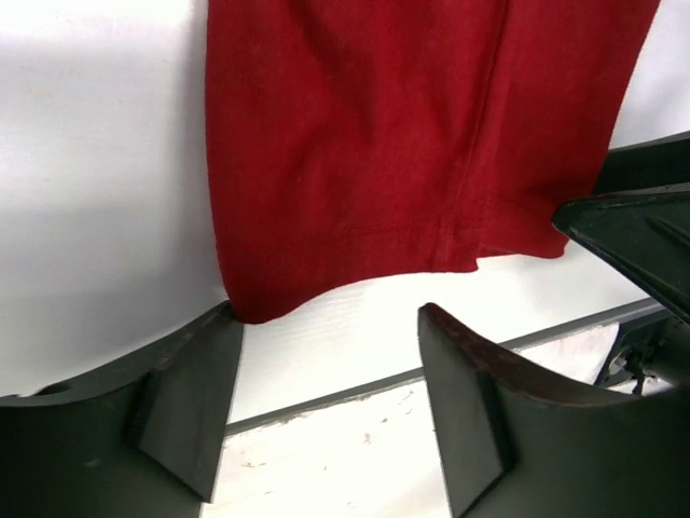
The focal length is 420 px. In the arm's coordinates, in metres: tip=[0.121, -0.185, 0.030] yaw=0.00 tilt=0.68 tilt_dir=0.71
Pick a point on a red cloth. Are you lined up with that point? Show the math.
Red cloth: at (389, 137)
Spot straight below the gripper: (309, 290)
Offset right in the picture ≈ 0.036 m
Offset up in the picture ≈ 0.054 m
Picture right, in the arm's axes = (cos(yaw), sin(yaw)) = (cos(0.00), sin(0.00)) = (1.000, 0.000)
Picture up, in the arm's axes = (-sin(yaw), cos(yaw)) = (0.000, 1.000)
Move = offset right * picture right + offset up * picture up = 0.036 * (1.000, 0.000) + 0.054 * (0.000, 1.000) = (0.036, 0.054) m
New position = tip + move = (0.121, -0.185) + (0.036, 0.054) = (0.157, -0.131) m
Length of the move = sqrt(0.036^2 + 0.054^2) = 0.065 m
Lined up (within 0.02 m)? 0.065 >= 0.02, so no
